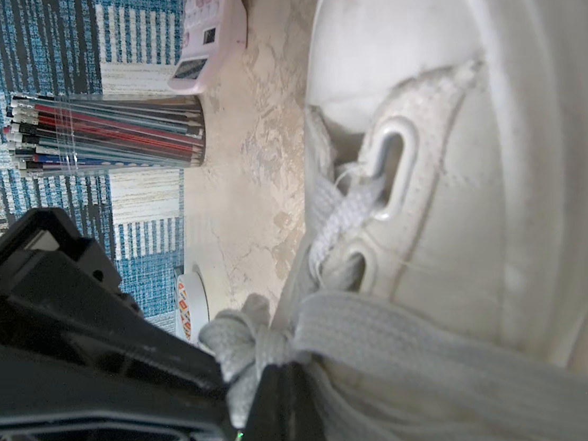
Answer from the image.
alignment move for the knot at [240, 338]? 1 centimetre left, 0 centimetres up
The gripper tips — how far from the pink calculator? 25 centimetres
